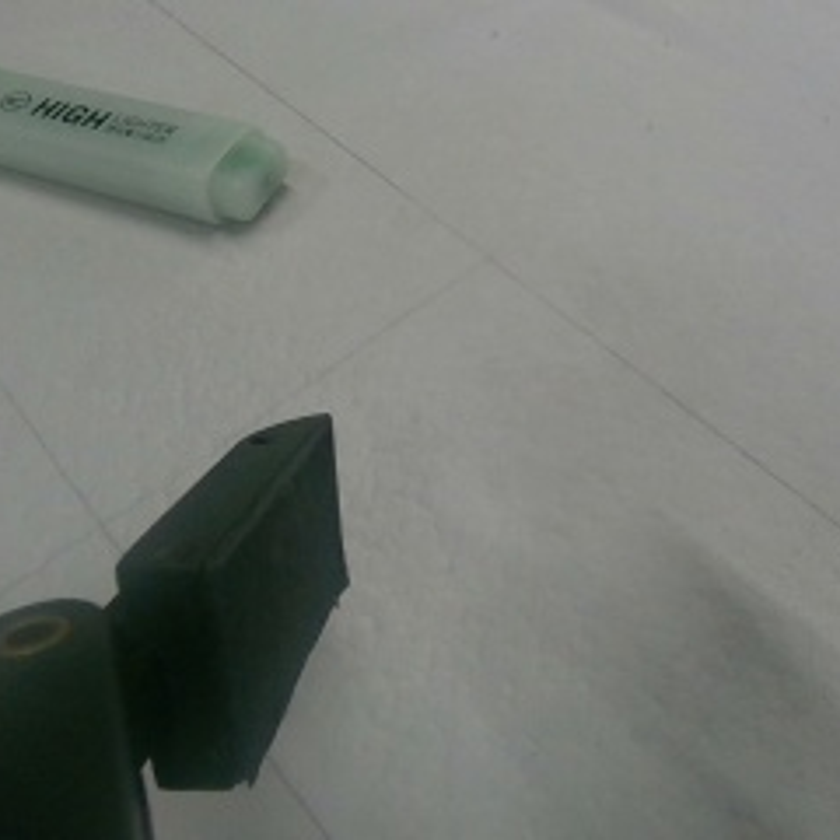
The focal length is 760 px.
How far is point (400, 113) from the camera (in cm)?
19.6
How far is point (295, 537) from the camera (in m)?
0.082
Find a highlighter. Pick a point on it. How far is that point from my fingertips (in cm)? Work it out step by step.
Where the fingertips would meet: pixel (594, 463), depth: about 11.2 cm
Highlighter: pixel (194, 166), depth: about 16.2 cm
Ahead = object depth - fingertip depth = 16.2 - 11.2 = 5.0 cm
Right of the fingertips: about -8.2 cm
Down from the fingertips: about -6.1 cm
Distance = sqrt(ahead^2 + right^2 + down^2) = sqrt(5.0^2 + (-8.2)^2 + (-6.1)^2) = 11.4 cm
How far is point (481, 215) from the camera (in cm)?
17.6
